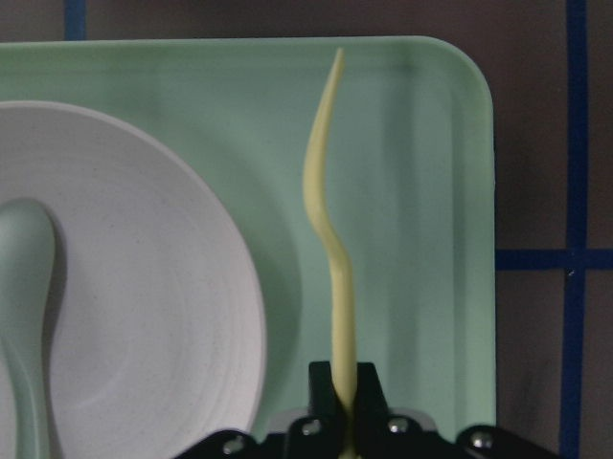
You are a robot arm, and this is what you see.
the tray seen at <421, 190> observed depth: 204 mm
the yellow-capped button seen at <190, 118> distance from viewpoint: no yellow-capped button in view
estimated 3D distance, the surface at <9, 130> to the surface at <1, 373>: 106 mm
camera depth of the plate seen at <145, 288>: 200 mm
